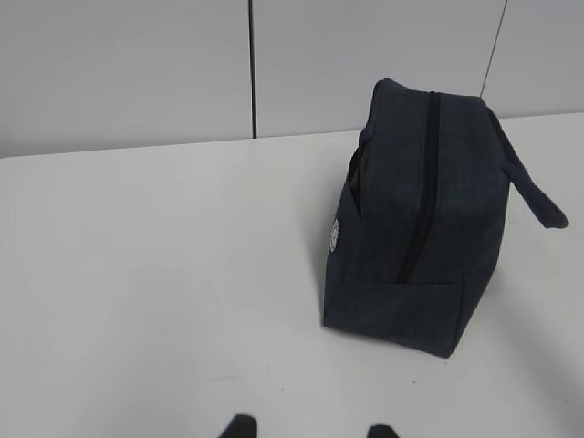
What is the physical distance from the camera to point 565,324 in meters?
0.423

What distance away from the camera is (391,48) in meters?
0.606

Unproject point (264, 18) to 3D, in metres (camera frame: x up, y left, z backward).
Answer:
(0.226, 0.034, -0.550)

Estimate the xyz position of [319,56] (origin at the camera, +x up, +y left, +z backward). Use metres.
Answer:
(0.196, -0.037, -0.594)

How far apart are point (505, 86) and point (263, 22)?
37.8 cm

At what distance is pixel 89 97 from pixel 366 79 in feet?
1.212

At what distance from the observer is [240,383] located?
1.260 feet

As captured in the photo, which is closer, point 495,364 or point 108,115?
point 495,364

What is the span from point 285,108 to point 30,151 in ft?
1.164

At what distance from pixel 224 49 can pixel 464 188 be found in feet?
1.222

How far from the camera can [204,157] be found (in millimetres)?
614

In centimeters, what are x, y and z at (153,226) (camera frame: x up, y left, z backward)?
(-2.6, 16.0, -51.9)

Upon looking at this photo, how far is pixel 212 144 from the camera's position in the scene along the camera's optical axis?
25.06 inches

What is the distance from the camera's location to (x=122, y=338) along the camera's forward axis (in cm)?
41.7

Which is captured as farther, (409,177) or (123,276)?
(123,276)

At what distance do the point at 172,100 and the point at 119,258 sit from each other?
231 millimetres

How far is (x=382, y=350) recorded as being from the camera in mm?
403

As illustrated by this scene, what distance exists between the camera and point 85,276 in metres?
0.469

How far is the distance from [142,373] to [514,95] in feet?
2.096

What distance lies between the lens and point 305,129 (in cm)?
66.6

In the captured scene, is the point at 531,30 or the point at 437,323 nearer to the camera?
the point at 437,323
